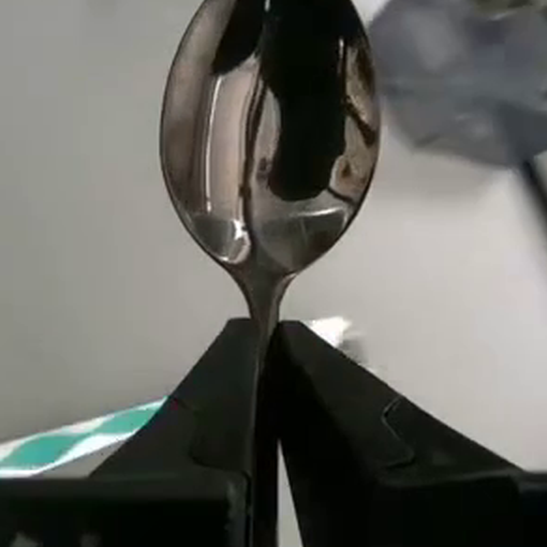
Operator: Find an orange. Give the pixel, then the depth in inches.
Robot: I can't answer that: there isn't an orange in the photo.
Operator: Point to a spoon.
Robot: 268,113
